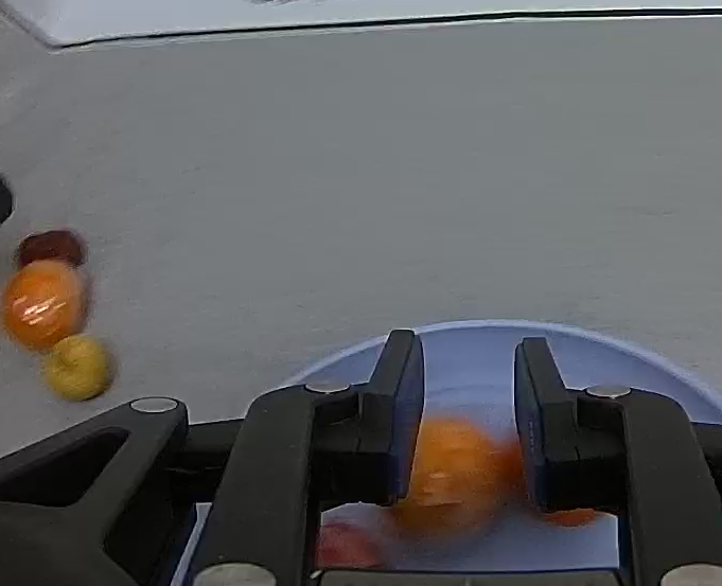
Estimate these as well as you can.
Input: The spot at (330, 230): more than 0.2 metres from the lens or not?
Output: yes
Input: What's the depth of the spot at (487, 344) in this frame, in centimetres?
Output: 25.7 centimetres
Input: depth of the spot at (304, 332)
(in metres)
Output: 0.308 metres
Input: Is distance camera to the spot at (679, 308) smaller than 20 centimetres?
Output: no
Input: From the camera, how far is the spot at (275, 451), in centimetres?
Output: 8.8 centimetres
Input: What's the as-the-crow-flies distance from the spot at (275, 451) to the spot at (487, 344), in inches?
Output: 6.9 inches
